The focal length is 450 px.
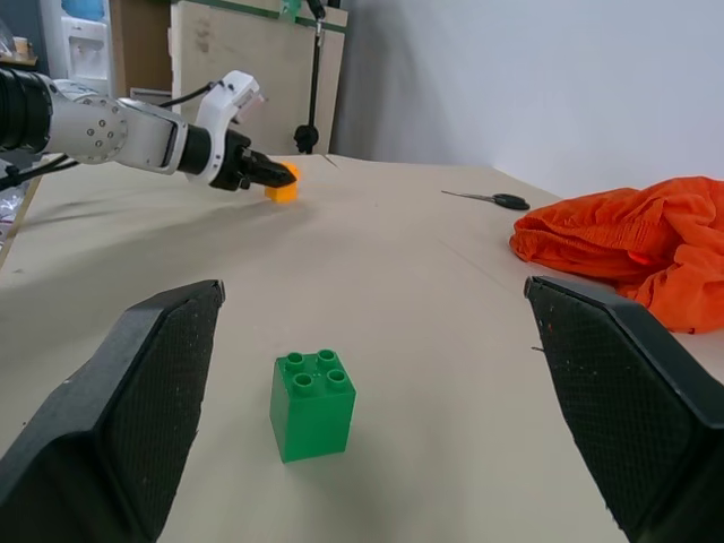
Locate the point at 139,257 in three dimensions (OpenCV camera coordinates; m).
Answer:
(-0.178, -0.010, 0.362)

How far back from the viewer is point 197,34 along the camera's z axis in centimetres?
108.1

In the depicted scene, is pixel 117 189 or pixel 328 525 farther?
pixel 117 189

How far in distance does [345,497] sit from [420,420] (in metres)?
0.066

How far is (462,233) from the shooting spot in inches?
21.54

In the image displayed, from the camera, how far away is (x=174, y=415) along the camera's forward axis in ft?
0.242

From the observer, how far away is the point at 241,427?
22.2cm

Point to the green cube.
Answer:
(313, 403)

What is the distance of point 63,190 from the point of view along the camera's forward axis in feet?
1.495

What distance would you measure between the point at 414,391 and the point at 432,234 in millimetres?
291

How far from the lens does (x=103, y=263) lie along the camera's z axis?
0.344m

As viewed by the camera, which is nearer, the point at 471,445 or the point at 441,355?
the point at 471,445

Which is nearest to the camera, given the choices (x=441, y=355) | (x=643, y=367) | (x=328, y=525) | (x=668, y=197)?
(x=643, y=367)

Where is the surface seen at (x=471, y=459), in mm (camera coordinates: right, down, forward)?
(58, 97, 226)

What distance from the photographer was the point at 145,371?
0.065 meters

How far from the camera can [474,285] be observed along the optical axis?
41.7 centimetres

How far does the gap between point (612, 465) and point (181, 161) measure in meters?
0.432

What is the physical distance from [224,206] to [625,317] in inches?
18.53
